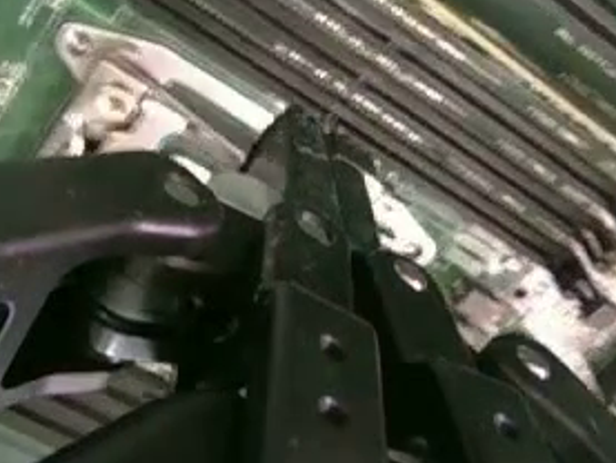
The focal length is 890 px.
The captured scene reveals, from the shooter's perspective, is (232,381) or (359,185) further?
(359,185)

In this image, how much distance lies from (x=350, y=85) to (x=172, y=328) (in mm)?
97

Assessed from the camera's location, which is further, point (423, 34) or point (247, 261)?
point (423, 34)

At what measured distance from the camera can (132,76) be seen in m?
0.185

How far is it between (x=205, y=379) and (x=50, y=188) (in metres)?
0.029

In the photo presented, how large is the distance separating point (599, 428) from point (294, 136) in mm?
66

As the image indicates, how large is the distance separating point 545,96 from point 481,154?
0.062 ft

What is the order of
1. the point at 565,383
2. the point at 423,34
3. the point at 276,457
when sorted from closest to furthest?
the point at 276,457
the point at 565,383
the point at 423,34

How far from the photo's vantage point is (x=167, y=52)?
0.186 meters

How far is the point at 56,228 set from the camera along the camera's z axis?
0.091 m

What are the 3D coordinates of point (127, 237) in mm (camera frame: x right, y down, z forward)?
(-20, 1, 98)

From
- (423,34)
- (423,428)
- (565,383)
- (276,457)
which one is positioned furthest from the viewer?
(423,34)

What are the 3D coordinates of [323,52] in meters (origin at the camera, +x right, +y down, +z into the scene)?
(0.003, -0.038, 0.188)

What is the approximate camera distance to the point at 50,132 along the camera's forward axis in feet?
0.634

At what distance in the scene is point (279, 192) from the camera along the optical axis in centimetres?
13.3

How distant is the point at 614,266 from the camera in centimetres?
21.0

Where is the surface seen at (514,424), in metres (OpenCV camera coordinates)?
(0.022, 0.020, 0.095)

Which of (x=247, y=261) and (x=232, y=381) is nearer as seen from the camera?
(x=232, y=381)

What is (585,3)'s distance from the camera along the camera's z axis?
179 millimetres

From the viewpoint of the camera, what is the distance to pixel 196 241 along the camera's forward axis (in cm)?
10.6

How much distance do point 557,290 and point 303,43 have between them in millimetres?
95

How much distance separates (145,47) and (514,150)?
0.086 m

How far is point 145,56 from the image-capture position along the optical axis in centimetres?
18.6
